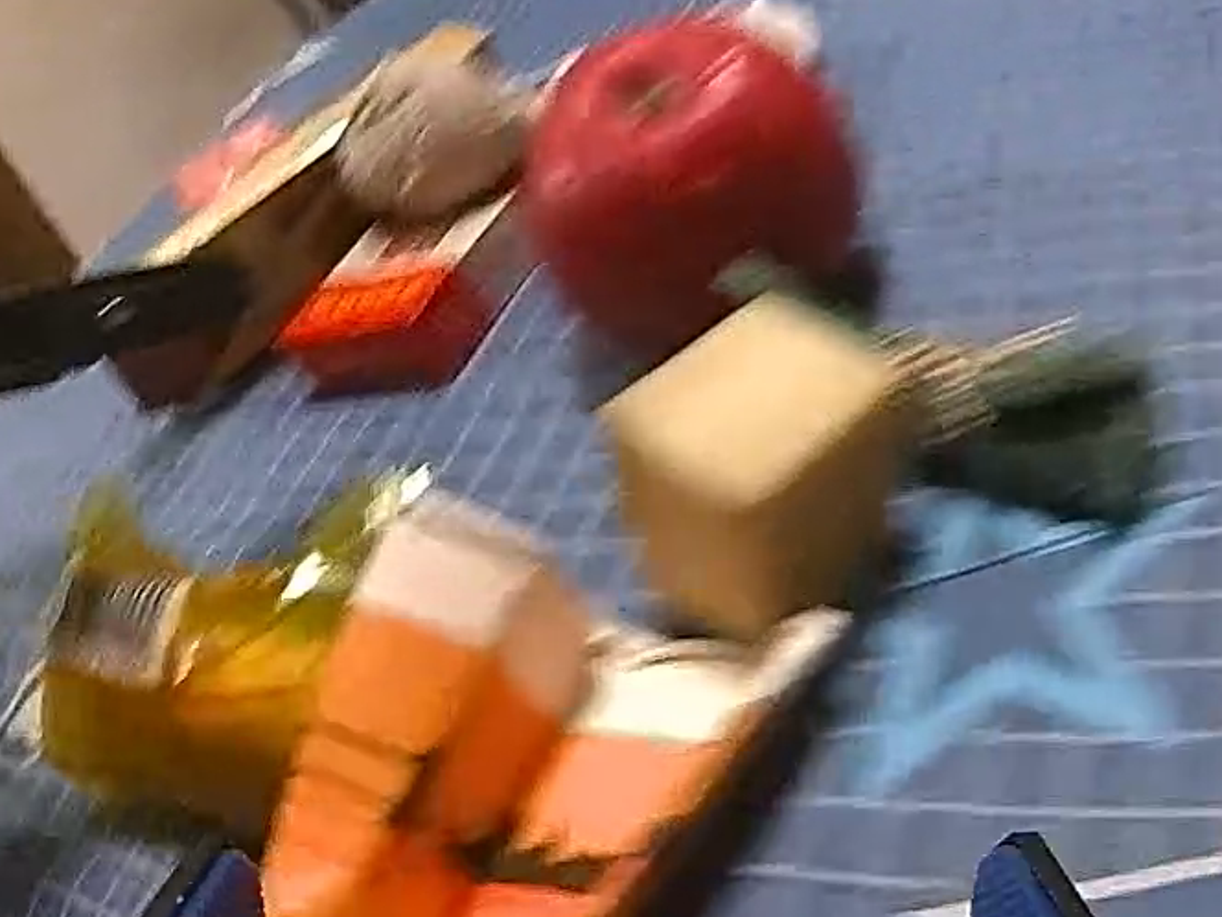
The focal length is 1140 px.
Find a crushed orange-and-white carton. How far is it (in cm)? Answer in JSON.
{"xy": [501, 768], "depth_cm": 16.0}
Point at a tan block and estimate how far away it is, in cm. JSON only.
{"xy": [766, 452], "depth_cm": 15.9}
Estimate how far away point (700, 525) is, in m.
0.17
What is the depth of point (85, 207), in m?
1.49
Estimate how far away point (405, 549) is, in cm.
16.2
